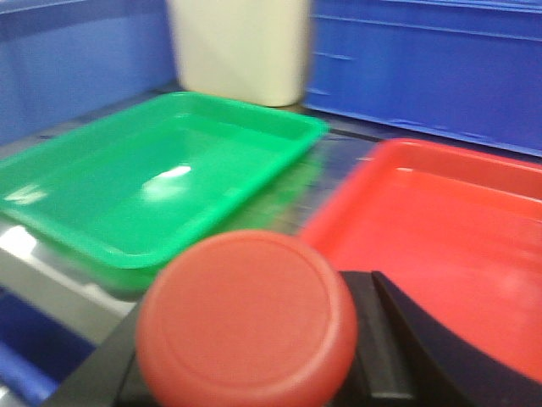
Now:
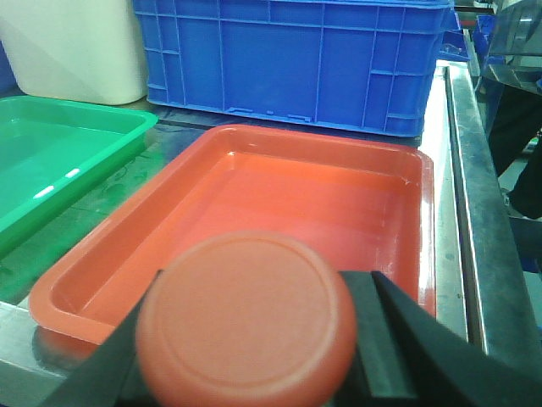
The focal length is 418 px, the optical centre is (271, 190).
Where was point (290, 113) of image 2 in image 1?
[468, 131]
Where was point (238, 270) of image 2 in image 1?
moved
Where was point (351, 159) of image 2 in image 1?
out of view
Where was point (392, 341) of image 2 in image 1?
on the gripper
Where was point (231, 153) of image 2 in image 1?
[404, 170]
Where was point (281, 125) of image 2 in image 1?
[455, 143]
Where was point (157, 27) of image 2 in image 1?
[332, 30]
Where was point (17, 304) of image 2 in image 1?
hidden
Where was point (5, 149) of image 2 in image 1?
[177, 142]
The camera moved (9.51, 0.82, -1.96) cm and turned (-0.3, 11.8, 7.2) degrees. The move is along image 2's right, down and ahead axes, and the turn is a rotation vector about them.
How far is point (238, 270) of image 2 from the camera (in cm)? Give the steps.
Same point in image 1: it moved, so can't triangulate
Estimated depth: about 7.6 cm
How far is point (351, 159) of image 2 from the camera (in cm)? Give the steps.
Same point in image 1: out of view, so can't triangulate
Estimated depth: about 47.2 cm
